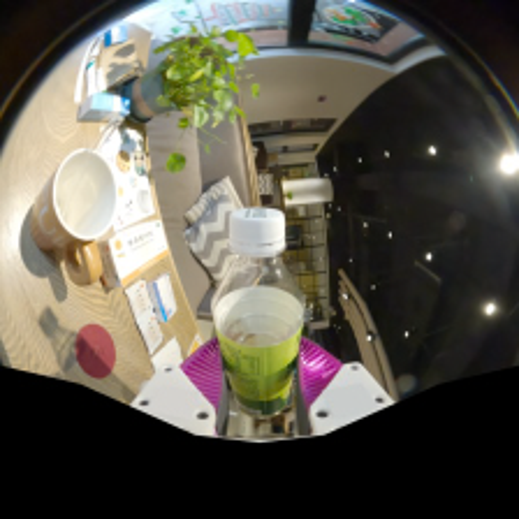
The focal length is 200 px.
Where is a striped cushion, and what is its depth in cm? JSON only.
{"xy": [207, 239], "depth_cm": 109.2}
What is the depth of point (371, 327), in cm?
357.4
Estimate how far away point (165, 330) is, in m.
0.418
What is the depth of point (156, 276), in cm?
41.3
